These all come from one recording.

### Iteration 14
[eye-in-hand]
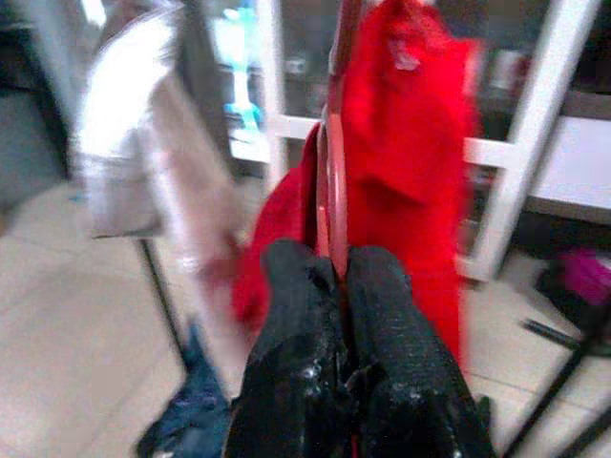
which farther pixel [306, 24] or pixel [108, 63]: Pixel [306, 24]

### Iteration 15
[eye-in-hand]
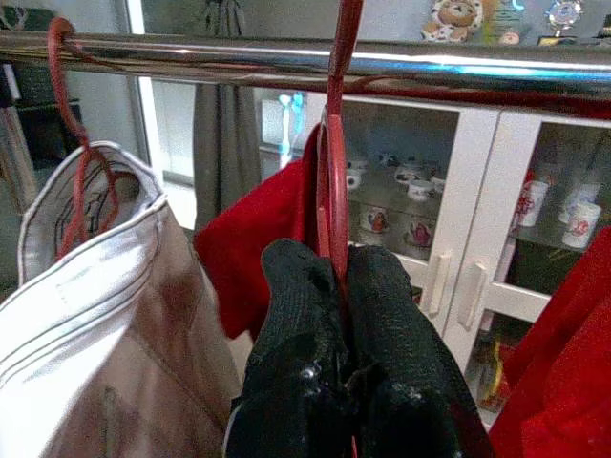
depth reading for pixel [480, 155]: 69 cm

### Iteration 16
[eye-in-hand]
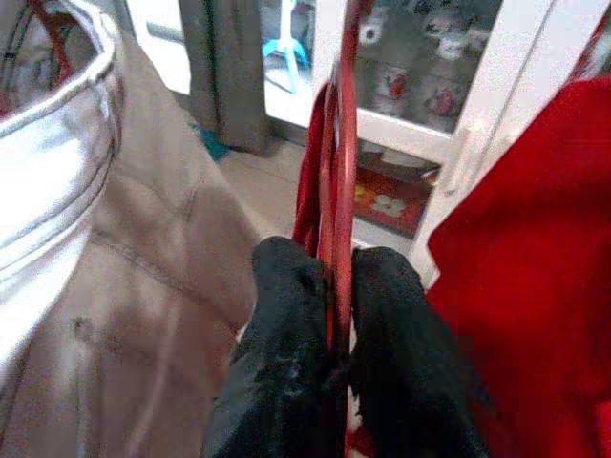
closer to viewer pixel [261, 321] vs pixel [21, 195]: Pixel [261, 321]
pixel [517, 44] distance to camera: 56 cm
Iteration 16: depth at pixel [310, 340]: 6 cm
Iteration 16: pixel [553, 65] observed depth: 57 cm
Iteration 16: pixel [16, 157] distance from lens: 12 cm
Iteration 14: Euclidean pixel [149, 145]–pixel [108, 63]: 8 cm
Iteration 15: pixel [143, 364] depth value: 23 cm
